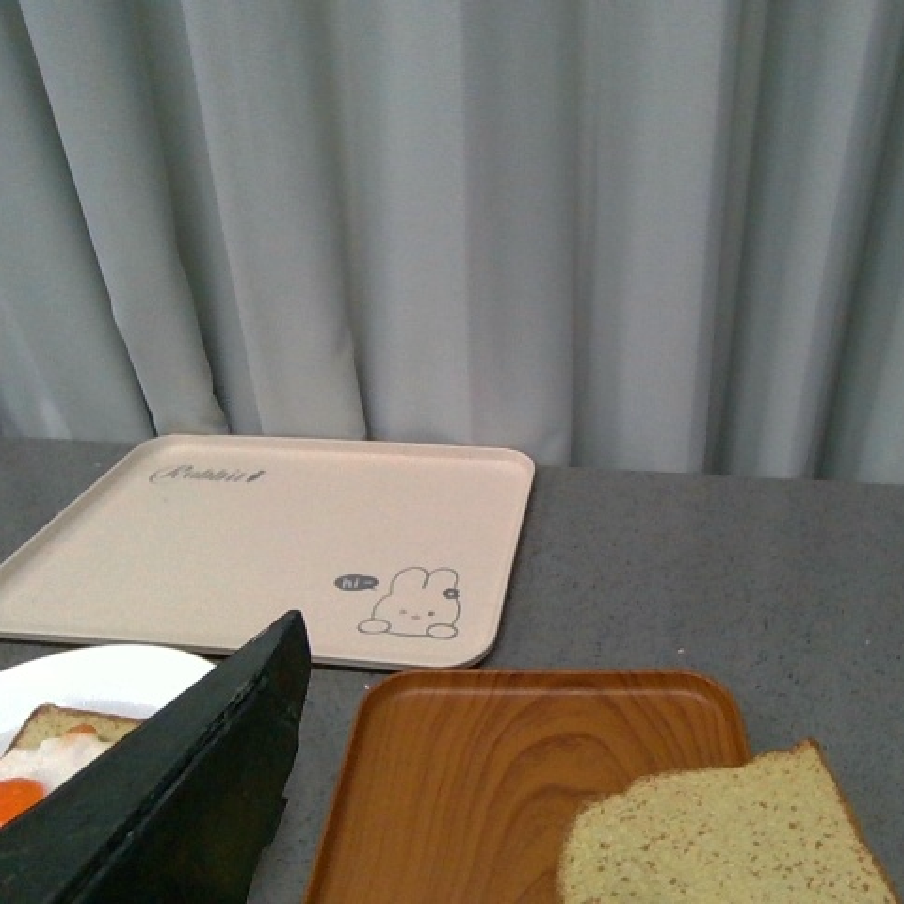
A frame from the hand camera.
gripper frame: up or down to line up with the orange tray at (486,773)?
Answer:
down
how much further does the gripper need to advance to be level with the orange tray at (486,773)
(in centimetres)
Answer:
approximately 19.3 centimetres
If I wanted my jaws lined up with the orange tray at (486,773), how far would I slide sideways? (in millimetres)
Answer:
38 millimetres left
